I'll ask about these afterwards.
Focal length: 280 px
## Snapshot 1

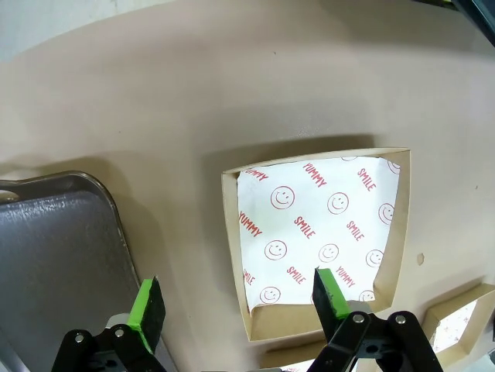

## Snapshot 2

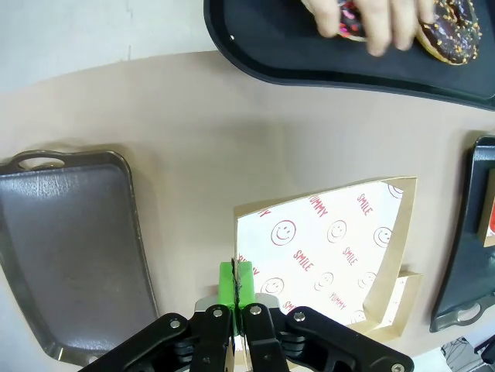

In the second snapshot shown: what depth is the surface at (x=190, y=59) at The camera sees the surface at (x=190, y=59) at a depth of 303 mm.
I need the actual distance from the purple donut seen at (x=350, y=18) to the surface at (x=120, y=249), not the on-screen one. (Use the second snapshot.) As the crow flies, the purple donut seen at (x=350, y=18) to the surface at (x=120, y=249) is 389 mm.
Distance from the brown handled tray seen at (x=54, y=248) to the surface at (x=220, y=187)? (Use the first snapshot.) The Euclidean distance from the surface at (x=220, y=187) to the brown handled tray seen at (x=54, y=248) measures 157 mm.
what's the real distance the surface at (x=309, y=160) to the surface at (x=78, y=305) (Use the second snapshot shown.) The distance separating the surface at (x=309, y=160) and the surface at (x=78, y=305) is roughly 420 mm.
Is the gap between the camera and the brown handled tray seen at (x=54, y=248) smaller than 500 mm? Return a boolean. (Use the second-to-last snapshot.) true
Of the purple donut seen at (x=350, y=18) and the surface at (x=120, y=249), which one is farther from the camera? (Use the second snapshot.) Of the surface at (x=120, y=249) and the purple donut seen at (x=350, y=18), the camera is farther from the surface at (x=120, y=249).
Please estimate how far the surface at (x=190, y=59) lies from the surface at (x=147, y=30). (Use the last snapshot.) Measured point to point, the surface at (x=190, y=59) and the surface at (x=147, y=30) are 68 mm apart.
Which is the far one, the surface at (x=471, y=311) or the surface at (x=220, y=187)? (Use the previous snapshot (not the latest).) Of the surface at (x=471, y=311) and the surface at (x=220, y=187), the more distant from the viewpoint is the surface at (x=471, y=311).
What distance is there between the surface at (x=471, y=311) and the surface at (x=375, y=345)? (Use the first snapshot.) The real-world distance between the surface at (x=471, y=311) and the surface at (x=375, y=345) is approximately 387 mm.
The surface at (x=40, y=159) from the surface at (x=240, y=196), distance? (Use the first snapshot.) The straight-line distance between the surface at (x=40, y=159) and the surface at (x=240, y=196) is 166 mm.
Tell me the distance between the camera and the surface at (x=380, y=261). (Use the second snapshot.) From where the picture was taken, the surface at (x=380, y=261) is about 198 mm away.
